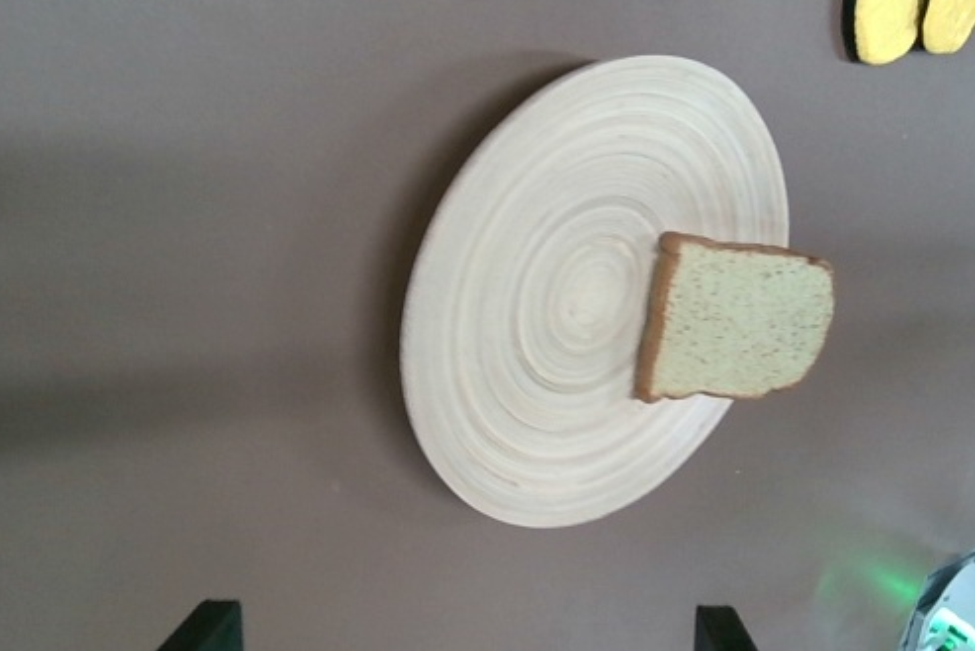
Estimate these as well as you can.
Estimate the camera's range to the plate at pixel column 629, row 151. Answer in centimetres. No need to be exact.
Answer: 45
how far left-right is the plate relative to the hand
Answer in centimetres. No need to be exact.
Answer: right: 7
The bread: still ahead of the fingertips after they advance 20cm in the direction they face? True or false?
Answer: true
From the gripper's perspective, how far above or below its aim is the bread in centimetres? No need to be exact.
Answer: up: 4
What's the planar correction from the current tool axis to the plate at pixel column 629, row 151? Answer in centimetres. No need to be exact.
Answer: right: 7 and up: 14
